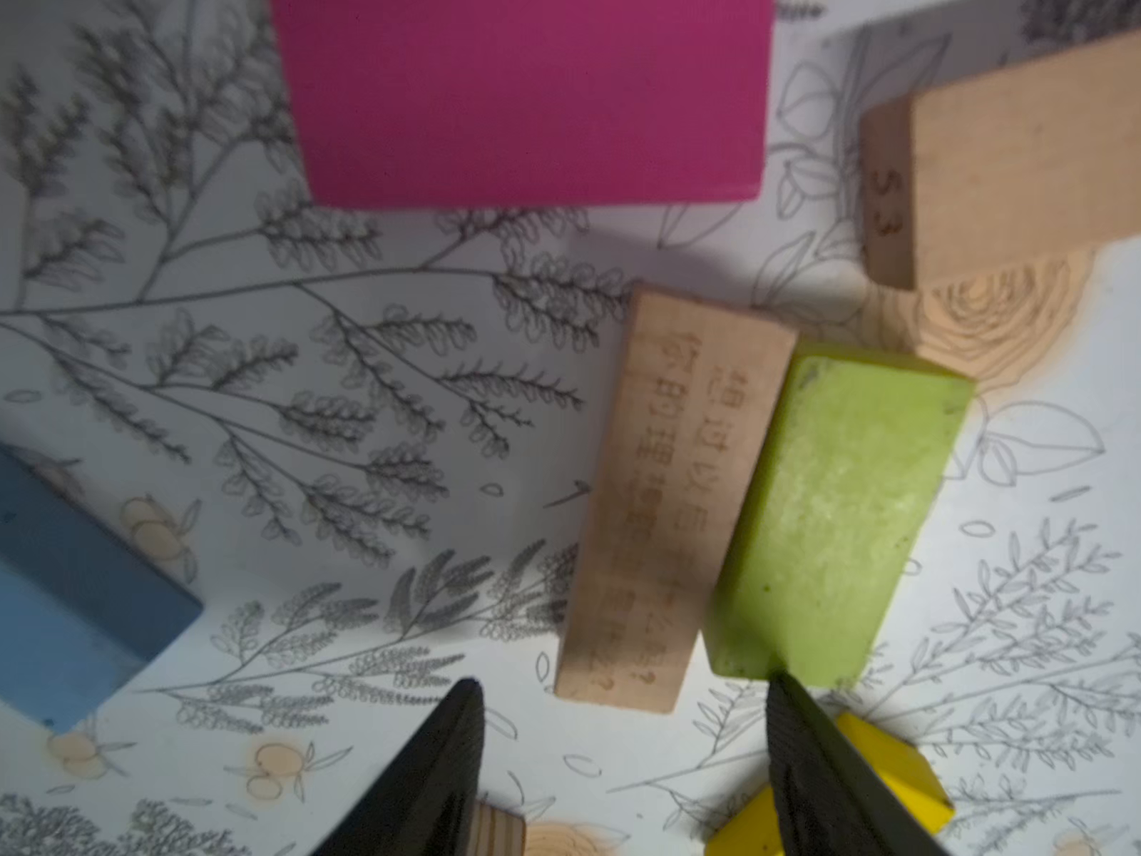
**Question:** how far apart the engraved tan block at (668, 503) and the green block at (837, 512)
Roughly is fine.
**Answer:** 1 inch.

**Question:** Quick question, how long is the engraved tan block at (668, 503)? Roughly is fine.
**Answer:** 3 inches.

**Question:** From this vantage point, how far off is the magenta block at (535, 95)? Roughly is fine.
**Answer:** 2 inches.

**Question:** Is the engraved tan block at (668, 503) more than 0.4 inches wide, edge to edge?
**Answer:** Yes.

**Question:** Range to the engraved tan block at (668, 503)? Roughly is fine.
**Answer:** 3 inches.

